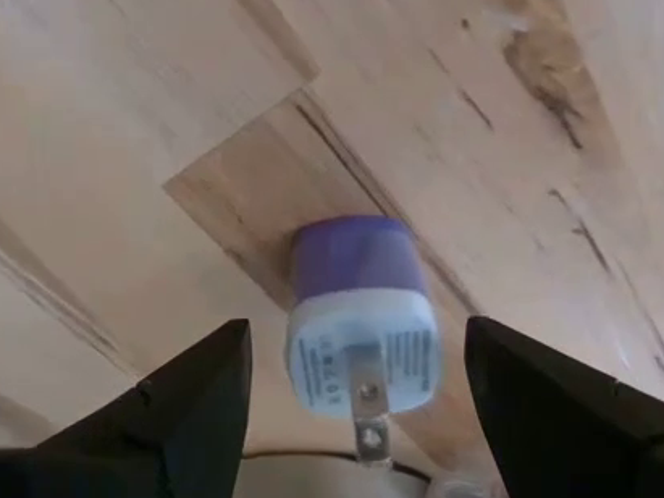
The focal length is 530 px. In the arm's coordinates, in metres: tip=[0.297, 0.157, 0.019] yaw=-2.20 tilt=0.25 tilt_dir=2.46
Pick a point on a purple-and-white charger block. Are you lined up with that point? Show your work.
Purple-and-white charger block: at (354, 320)
Going straight down, the gripper lands at: (368, 336)
Gap right in the image ≈ -0.004 m
Gap up in the image ≈ 0.003 m
Image right, in the arm's axes = (cos(yaw), sin(yaw)) = (cos(-2.20), sin(-2.20)) = (-0.589, -0.808)
Image up, in the arm's axes = (-sin(yaw), cos(yaw)) = (0.808, -0.589)
Move = gap right × image right + gap up × image up = -0.004 × (-0.589, -0.808) + 0.003 × (0.808, -0.589) = (0.005, 0.001) m
New position = tip + move = (0.297, 0.157) + (0.005, 0.001) = (0.302, 0.158) m
Distance to move = √(0.005² + 0.001²) = 0.005 m
Lined up (within 0.02 m)? 0.005 < 0.02, so yes
